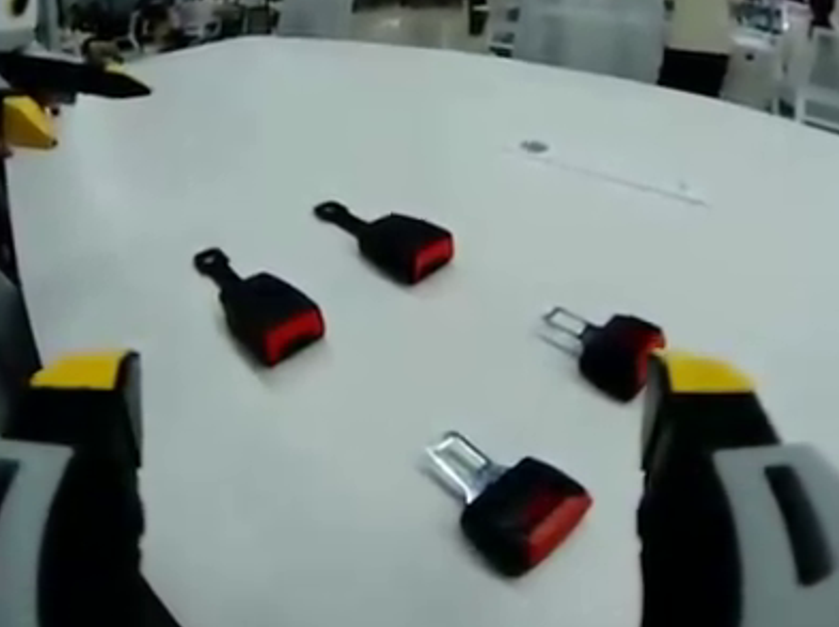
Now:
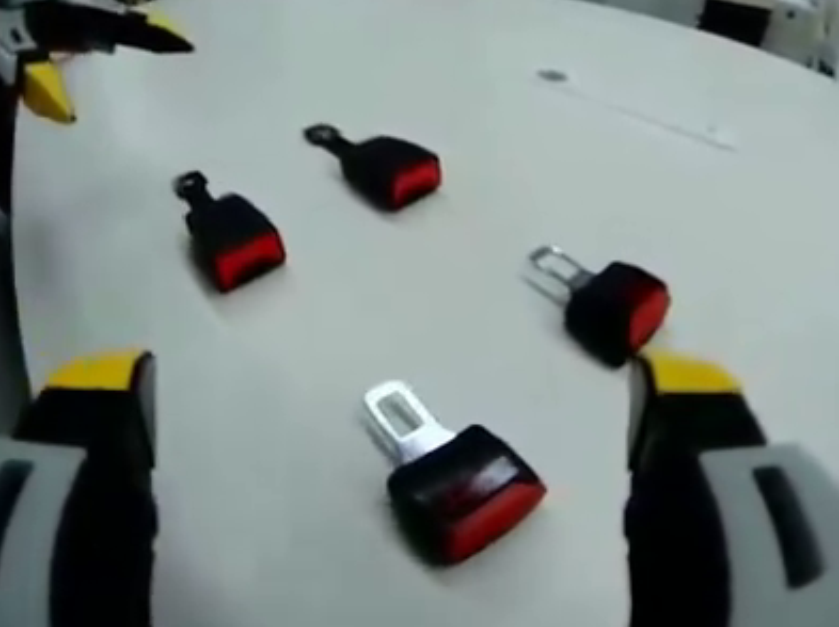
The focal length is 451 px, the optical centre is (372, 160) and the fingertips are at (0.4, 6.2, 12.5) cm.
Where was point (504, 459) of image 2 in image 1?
[558, 480]
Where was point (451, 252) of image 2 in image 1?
[471, 318]
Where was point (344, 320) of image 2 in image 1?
[388, 384]
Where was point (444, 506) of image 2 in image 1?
[517, 523]
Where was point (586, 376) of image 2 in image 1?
[602, 412]
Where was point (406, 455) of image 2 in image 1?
[470, 492]
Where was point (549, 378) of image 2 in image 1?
[572, 416]
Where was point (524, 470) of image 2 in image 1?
[575, 486]
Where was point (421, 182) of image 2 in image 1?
[437, 257]
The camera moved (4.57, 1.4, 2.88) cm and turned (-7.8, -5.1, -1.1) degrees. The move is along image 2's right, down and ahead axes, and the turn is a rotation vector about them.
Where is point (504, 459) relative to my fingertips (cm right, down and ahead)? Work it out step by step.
Same point in image 1: (558, 480)
Lens distortion: too large to triangulate
Depth: about 13.7 cm
Right of the camera: about 5.0 cm
Down from the camera: about 11.3 cm
From the fingertips = (right, down, depth) - fingertips = (5.0, 11.3, 13.7) - (0.4, 6.2, 12.5) = (4.6, 5.1, 1.2) cm
Is that point where the fingertips would close? no
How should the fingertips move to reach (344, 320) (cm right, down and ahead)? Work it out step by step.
Same point in image 1: (388, 384)
Lens distortion: significant, but it mostly cancels in the depth
Corrected for the turn = (388, 384) rotated by (7.8, 5.1, 1.1) degrees = (423, 314)
Disparity in x = 423 - 344 = 79 px
Pixels from centre = 423 - 372 = 51 px
Depth = (focal length * move right - pixels from centre * move ahead) / disparity = (451 * 4.57 - 51 * 2.88) / 79 = (2061.07 - 146.88) / 79 = 1914.19 / 79 = 24.2 cm
Right of the camera: about -1.6 cm
Down from the camera: about 9.0 cm
From the fingertips = (right, down, depth) - fingertips = (-1.6, 9.0, 24.2) - (0.4, 6.2, 12.5) = (-2.0, 2.8, 11.7) cm
Is that point where the fingertips would close? no
